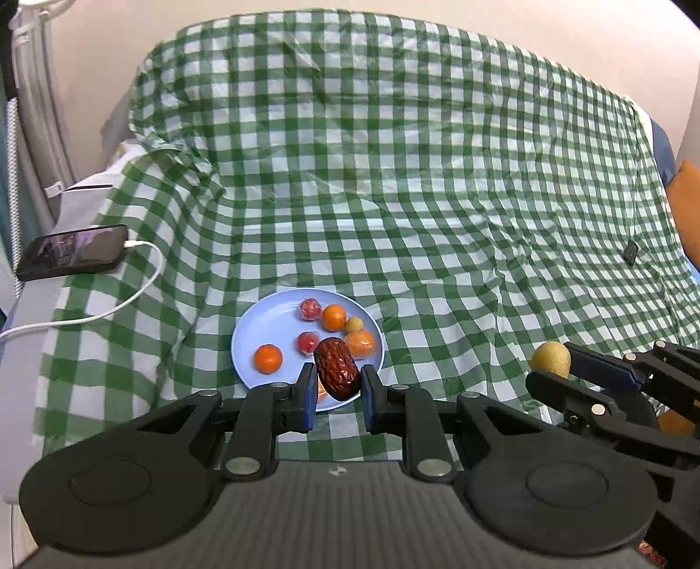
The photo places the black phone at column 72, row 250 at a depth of 29.5 cm.
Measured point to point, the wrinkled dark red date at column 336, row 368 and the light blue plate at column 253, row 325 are 32.6 cm apart.
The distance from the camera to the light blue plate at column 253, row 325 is 44.8 cm.
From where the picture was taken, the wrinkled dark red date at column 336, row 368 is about 14.6 cm away.
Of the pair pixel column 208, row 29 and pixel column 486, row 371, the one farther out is pixel column 208, row 29.
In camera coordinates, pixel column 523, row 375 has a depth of 42.3 cm.
